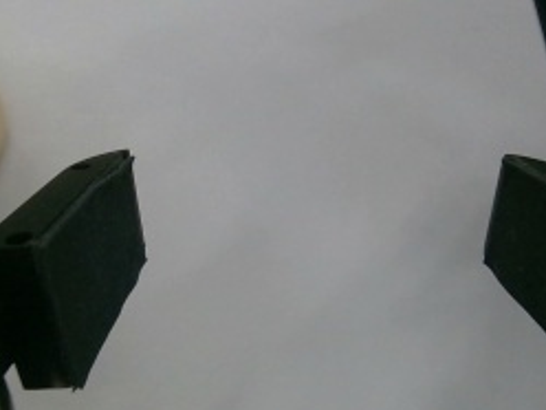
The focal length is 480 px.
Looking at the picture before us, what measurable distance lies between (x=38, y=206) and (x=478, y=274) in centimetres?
22.0

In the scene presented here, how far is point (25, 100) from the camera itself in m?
0.255

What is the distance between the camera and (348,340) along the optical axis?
20.9 cm

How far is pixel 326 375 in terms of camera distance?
0.198 m

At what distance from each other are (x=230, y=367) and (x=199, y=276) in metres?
0.043

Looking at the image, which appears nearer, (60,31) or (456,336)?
(456,336)

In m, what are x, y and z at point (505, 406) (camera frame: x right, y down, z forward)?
(0.103, 0.089, 0.203)

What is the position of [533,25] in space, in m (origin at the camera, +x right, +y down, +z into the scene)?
(0.222, -0.152, 0.404)

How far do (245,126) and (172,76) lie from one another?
5.5 centimetres

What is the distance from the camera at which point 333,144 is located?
0.910 feet

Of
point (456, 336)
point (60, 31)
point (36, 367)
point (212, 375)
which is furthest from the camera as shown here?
point (60, 31)

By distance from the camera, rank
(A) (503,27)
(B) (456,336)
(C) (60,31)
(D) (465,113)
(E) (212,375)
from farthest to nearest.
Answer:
(A) (503,27) → (D) (465,113) → (C) (60,31) → (B) (456,336) → (E) (212,375)

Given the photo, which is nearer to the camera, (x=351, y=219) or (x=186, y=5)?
(x=351, y=219)

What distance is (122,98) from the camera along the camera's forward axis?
268 mm

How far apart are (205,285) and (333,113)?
0.138 metres

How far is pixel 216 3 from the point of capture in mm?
336

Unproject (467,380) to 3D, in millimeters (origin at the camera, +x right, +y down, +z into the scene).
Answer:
(87, 79, 207)

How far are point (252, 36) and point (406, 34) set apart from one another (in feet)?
0.392

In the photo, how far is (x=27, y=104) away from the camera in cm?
25.3

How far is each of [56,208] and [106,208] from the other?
0.011 m

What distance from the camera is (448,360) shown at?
0.211m

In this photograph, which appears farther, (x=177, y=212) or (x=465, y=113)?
(x=465, y=113)

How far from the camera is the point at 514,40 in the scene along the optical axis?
15.09 inches
